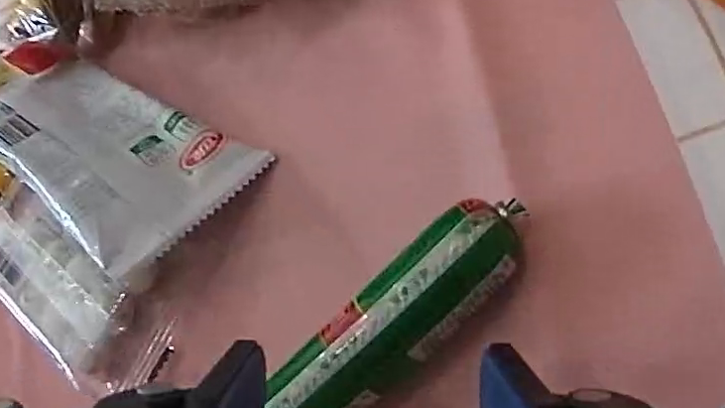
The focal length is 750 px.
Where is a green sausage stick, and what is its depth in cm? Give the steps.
Position in the image: (395, 340)
Edge pixels: (351, 300), (415, 368)
Apparent span = sqrt((415 - 351)^2 + (368 - 300)^2) = 93 px
True span ≈ 2.3 cm
Distance from the camera = focal length * true span / apparent span = 750 * 2.3 / 93 = 18.5 cm
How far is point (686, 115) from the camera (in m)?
0.183
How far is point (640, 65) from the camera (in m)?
0.194
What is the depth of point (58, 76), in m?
0.273
